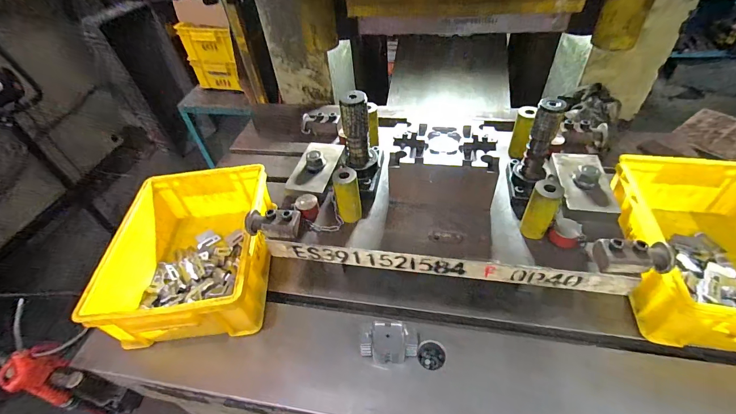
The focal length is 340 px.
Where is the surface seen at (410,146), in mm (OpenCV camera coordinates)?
(74, -105, 588)

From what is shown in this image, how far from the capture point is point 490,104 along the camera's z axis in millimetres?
1236

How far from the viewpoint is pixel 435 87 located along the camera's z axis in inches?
52.36

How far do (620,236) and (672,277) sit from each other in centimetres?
8.4

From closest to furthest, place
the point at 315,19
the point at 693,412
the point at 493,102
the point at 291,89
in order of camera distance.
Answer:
the point at 315,19 → the point at 693,412 → the point at 291,89 → the point at 493,102

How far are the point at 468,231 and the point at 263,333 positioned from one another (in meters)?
0.408

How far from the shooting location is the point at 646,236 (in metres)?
0.582

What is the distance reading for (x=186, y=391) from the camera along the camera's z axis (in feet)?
1.882

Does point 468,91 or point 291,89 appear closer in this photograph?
point 291,89

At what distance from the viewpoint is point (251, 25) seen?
1.121 m

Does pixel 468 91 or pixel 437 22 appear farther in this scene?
pixel 468 91

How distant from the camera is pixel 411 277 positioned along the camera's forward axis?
2.174 feet

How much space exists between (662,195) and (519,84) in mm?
1238

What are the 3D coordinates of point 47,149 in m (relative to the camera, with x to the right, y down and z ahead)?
(-1.930, -0.346, 2.046)

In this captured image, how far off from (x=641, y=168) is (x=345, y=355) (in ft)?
2.207

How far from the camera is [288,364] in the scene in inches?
22.93

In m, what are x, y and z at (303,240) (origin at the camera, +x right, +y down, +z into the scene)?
(-0.112, 0.058, 0.589)

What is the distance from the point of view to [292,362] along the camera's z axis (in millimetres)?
582

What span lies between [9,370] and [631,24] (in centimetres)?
97.8

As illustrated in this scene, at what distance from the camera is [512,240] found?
1.814 ft

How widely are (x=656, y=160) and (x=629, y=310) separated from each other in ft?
1.006

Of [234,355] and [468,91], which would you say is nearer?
[234,355]

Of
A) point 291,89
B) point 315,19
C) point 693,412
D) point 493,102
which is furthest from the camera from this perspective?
point 493,102
